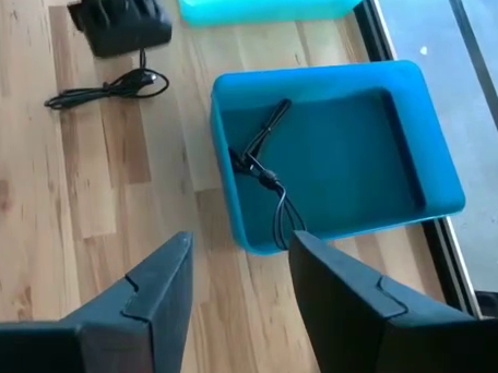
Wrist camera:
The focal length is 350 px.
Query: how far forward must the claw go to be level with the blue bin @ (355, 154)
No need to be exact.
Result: roughly 34 centimetres
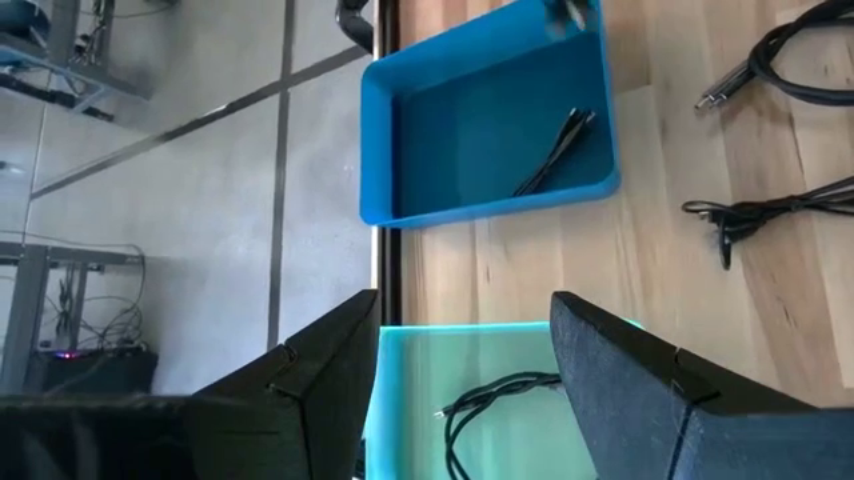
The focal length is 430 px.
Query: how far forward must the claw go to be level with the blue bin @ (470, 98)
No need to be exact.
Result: roughly 41 centimetres
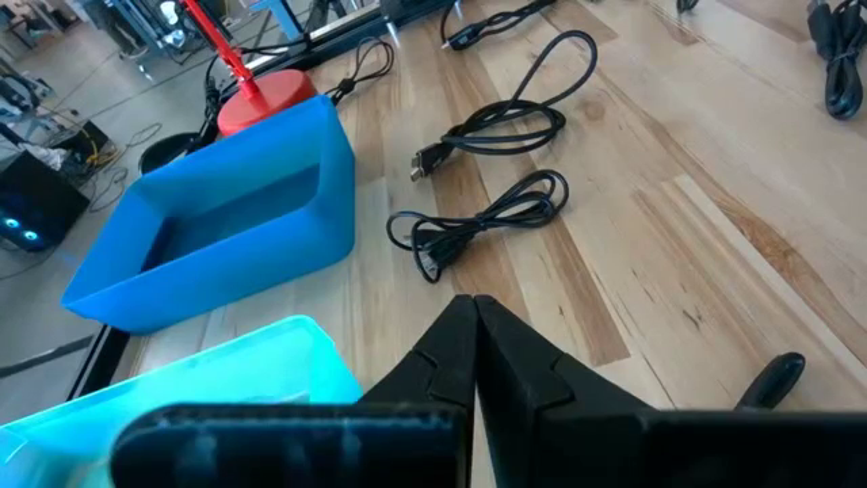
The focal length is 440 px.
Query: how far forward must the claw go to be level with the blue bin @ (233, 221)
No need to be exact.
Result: roughly 37 centimetres
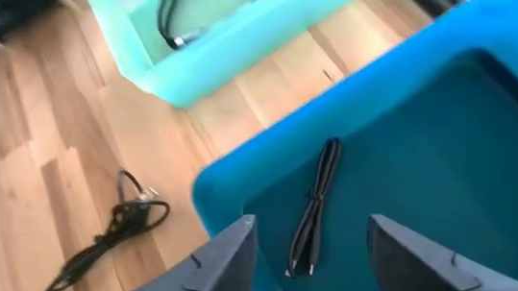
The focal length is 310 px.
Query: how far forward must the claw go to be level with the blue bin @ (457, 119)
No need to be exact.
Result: roughly 15 centimetres
